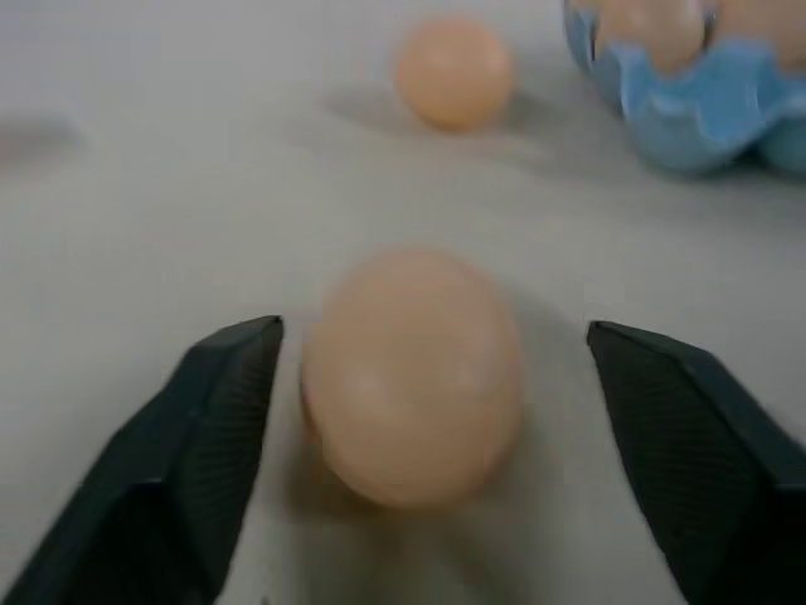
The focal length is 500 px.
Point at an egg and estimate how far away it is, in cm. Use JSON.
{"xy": [668, 25], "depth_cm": 19.7}
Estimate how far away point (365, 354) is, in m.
0.090
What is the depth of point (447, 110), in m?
0.194
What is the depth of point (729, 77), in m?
0.183
